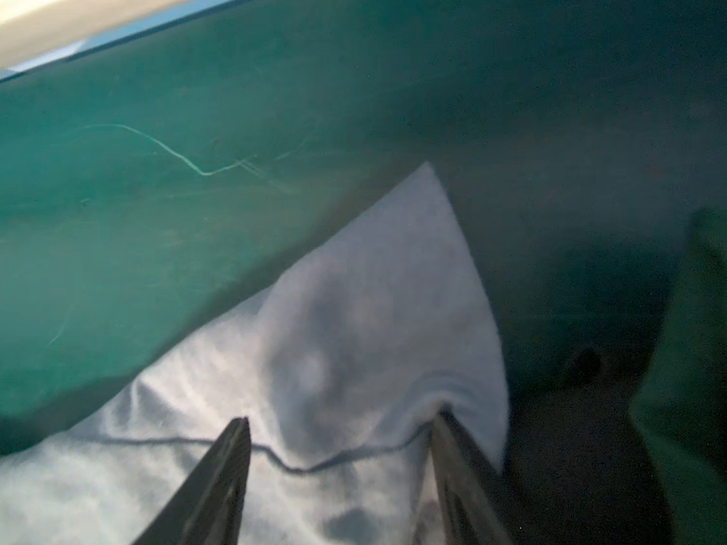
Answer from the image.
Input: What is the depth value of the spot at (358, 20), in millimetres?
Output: 110 mm
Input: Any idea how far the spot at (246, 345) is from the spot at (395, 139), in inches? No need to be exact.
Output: 3 in
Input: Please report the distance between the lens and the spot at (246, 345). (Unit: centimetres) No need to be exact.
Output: 11 cm
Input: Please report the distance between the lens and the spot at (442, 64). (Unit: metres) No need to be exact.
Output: 0.11 m
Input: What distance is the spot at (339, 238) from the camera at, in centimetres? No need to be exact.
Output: 11 cm
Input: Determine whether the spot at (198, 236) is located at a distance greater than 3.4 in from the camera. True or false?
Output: true
